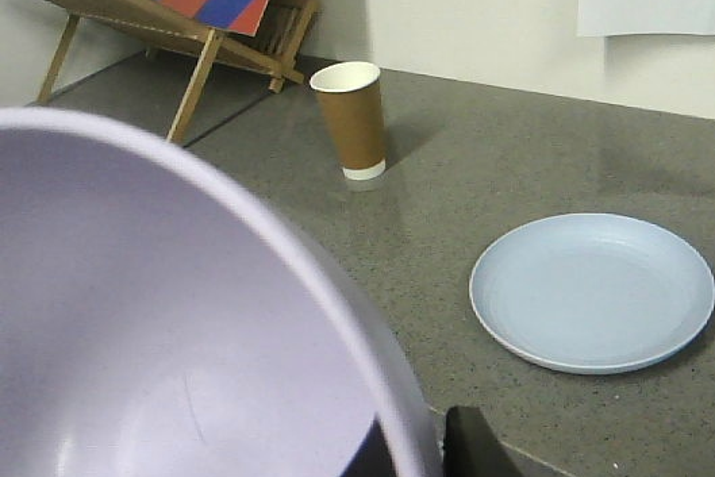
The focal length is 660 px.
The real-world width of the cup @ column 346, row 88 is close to 7 cm.
